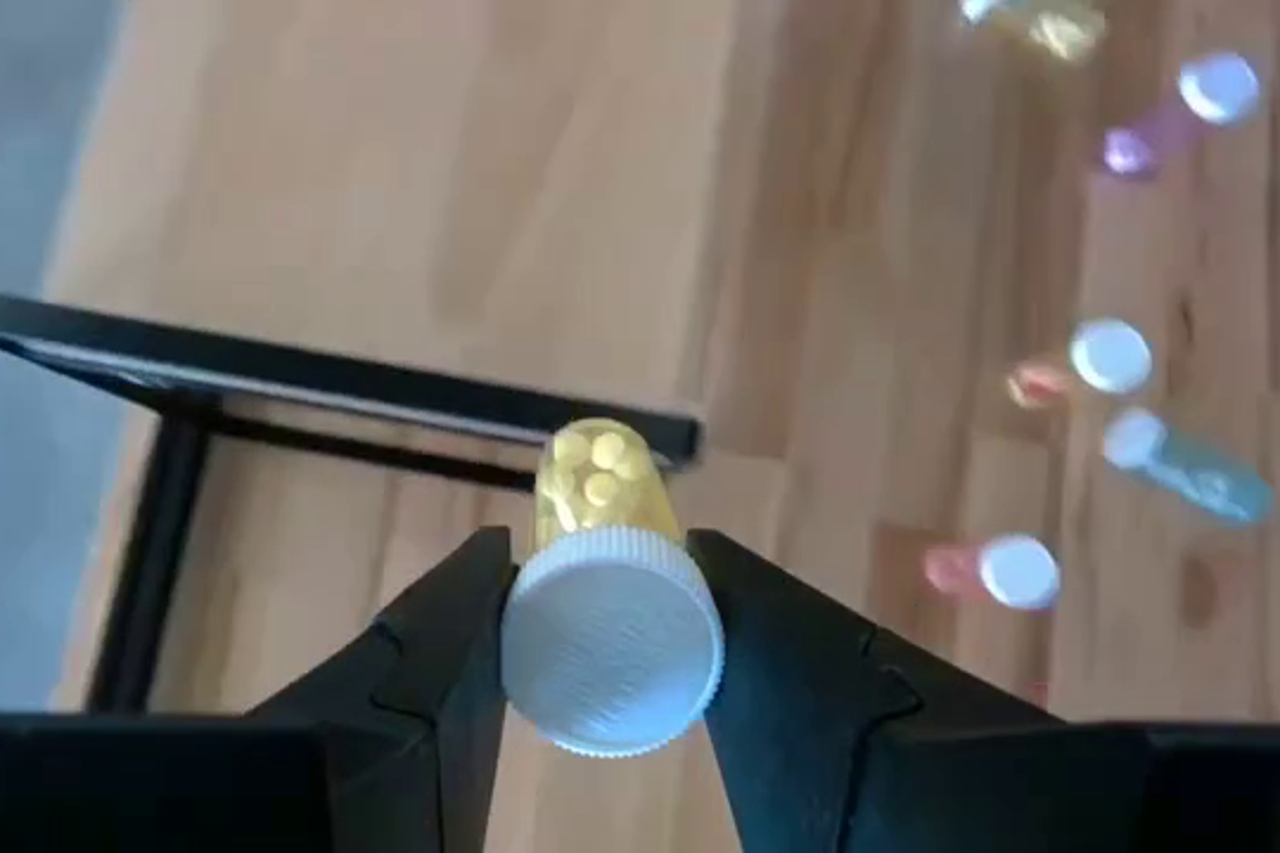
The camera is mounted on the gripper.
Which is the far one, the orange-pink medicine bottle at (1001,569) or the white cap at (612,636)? I think the orange-pink medicine bottle.
